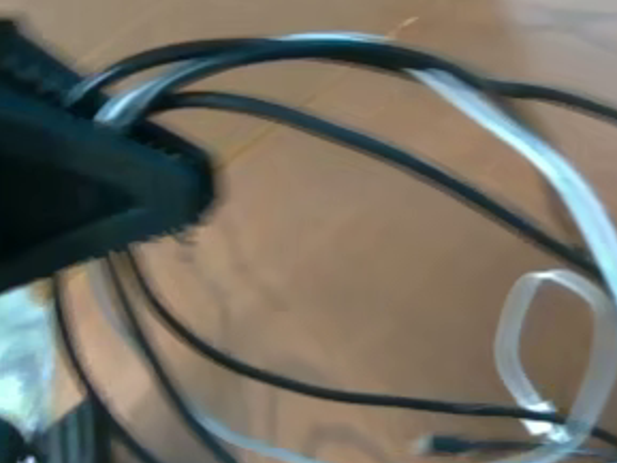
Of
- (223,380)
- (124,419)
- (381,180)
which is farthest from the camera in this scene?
(381,180)

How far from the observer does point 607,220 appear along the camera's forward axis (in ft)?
1.55

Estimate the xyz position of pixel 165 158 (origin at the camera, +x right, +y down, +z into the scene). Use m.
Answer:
(-0.035, -0.018, 0.178)

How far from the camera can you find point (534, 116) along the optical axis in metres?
0.65

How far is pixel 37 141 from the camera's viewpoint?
17.4cm

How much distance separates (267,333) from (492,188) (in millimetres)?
237

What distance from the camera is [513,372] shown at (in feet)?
1.41

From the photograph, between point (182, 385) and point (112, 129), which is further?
point (182, 385)

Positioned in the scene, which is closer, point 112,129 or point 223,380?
point 112,129

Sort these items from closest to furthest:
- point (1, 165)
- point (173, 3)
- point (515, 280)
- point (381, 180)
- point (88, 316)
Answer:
point (1, 165) < point (515, 280) < point (381, 180) < point (88, 316) < point (173, 3)

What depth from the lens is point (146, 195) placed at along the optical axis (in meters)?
0.18

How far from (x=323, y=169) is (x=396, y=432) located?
16.73 inches

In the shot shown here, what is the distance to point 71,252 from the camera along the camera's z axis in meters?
0.19

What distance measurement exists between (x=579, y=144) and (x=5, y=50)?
48.3 cm

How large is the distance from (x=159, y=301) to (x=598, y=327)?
20.33 inches

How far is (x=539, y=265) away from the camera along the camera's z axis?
488mm

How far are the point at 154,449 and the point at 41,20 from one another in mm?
569

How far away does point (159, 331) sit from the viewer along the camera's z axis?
743mm

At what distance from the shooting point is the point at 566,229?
0.50 metres

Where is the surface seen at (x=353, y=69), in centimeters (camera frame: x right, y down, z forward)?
(6.8, -23.2, 101.3)

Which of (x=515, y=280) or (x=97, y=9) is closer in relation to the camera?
(x=515, y=280)

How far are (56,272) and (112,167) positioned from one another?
3.7 cm

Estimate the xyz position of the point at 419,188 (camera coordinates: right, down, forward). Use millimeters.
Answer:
(108, -41, 665)
